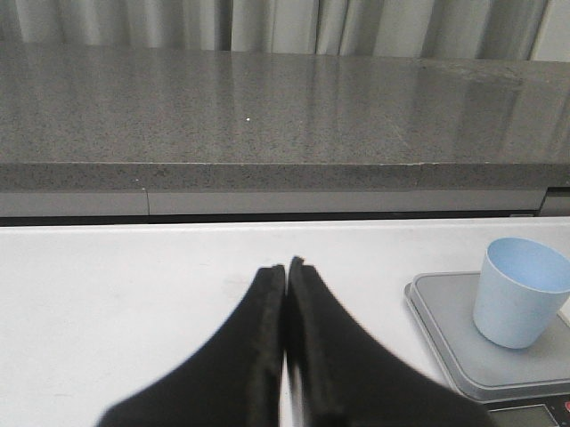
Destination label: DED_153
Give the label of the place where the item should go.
The destination label is DED_153.
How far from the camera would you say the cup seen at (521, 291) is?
36.5 cm
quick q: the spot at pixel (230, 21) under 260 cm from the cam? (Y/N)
Y
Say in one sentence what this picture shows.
A light blue cup sits on a grey tray on a white surface, with a dark speckled counter behind it and a blurry dark gripper in the foreground.
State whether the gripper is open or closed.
The gripper appears to be closed.
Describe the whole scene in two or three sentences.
A white surface fills the lower part of the view, with a light blue cup on a grey tray at the right. Behind it is a dark speckled counter in front of pale grey panels. A dark, out-of-focus gripper reaches up from the bottom edge.
